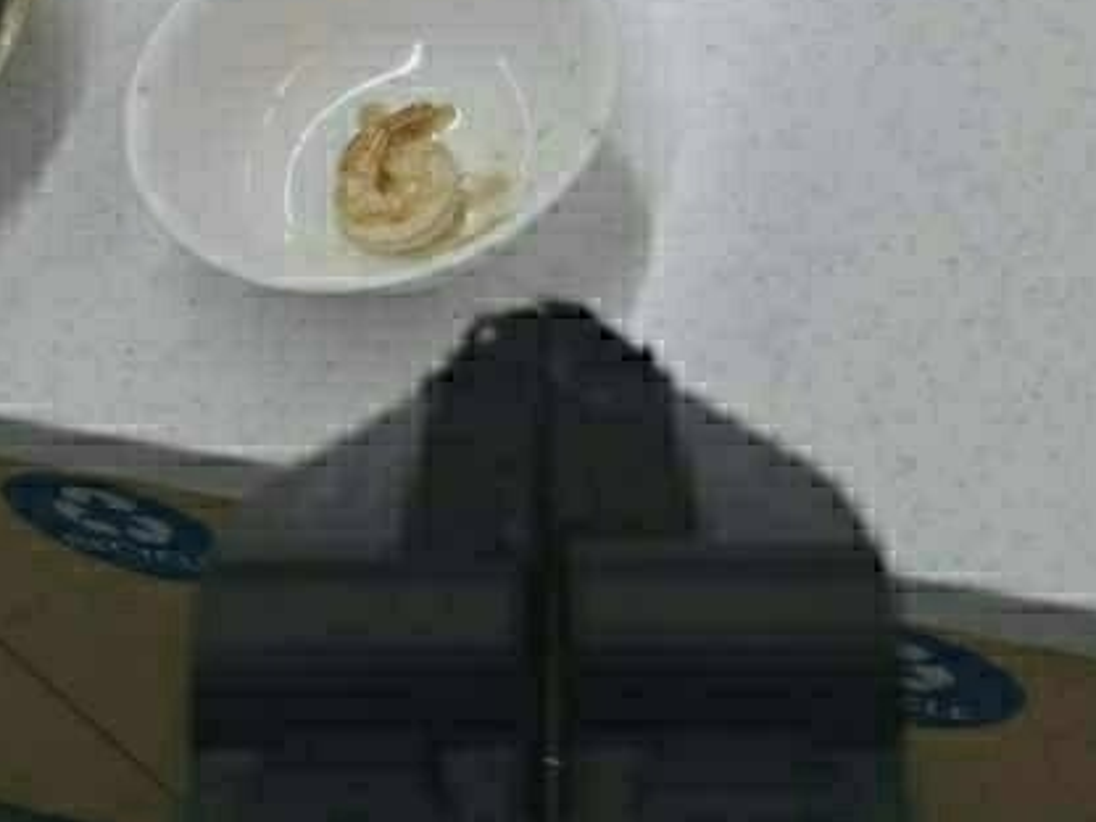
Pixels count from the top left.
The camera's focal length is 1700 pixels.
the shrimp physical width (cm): 3.5
